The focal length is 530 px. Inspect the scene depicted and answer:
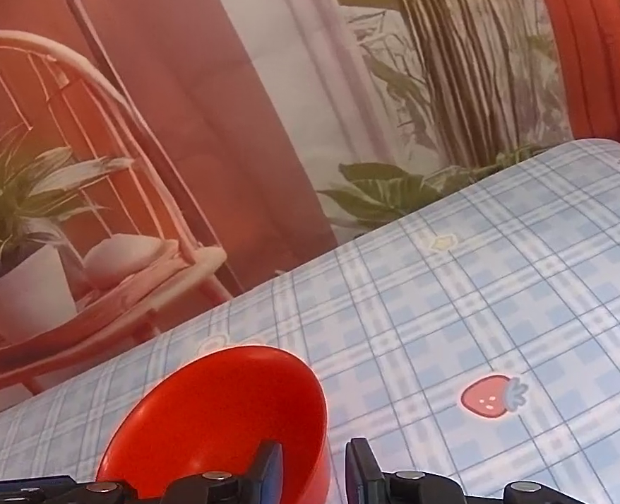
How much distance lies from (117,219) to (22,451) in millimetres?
243

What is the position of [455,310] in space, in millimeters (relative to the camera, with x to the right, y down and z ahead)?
(78, 30, 276)

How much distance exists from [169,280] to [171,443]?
34.5 cm

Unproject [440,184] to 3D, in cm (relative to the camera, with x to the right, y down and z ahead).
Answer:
(13.4, -7.2, 53.4)

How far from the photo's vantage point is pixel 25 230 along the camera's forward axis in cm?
47.6

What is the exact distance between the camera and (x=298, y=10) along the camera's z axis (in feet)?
1.42

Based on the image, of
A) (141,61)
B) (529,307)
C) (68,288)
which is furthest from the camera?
(68,288)

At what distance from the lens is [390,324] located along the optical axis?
0.29m

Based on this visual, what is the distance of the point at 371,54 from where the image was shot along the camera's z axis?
45.9cm

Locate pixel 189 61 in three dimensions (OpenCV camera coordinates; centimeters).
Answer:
(-10.5, -17.0, 43.9)

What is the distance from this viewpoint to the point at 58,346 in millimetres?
541

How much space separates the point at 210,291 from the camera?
558 mm

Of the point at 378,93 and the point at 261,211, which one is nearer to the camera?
the point at 378,93

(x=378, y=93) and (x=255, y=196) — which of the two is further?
(x=255, y=196)

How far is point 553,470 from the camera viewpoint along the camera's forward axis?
180 millimetres

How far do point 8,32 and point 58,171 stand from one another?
14.4 centimetres

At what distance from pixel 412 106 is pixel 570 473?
389 millimetres

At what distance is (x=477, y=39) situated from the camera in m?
0.46

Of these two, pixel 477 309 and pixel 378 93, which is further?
pixel 378 93

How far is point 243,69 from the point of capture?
0.45 metres

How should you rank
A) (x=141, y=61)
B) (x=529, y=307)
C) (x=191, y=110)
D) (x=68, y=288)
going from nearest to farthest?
(x=529, y=307) < (x=141, y=61) < (x=191, y=110) < (x=68, y=288)

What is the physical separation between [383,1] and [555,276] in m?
0.30

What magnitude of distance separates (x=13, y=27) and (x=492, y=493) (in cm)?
48.6
